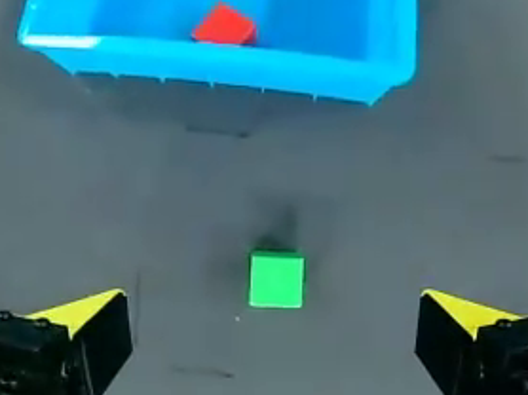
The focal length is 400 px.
Input: Tell me the distance between the camera and the green cube near (278, 274). (in cm) Leave out the unit.
Output: 21.7
Input: Width of the green cube near (278, 274) please. (in cm) Leave out the unit.
Output: 3.0
Input: Let me know the depth of the small red cube near (226, 27). (in cm) Leave out the unit.
Output: 23.3
